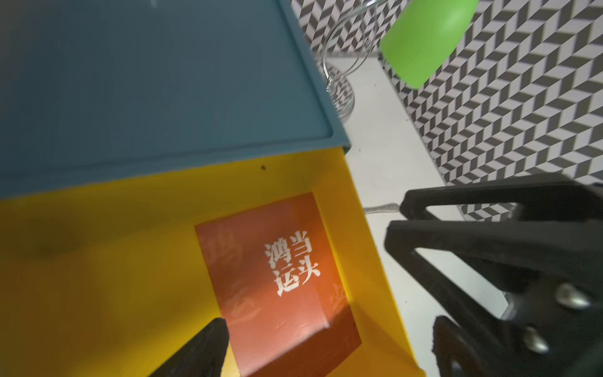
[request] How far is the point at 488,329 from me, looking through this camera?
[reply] 93 millimeters
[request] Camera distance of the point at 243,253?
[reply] 176 millimeters
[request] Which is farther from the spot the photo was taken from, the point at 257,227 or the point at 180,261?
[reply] the point at 257,227
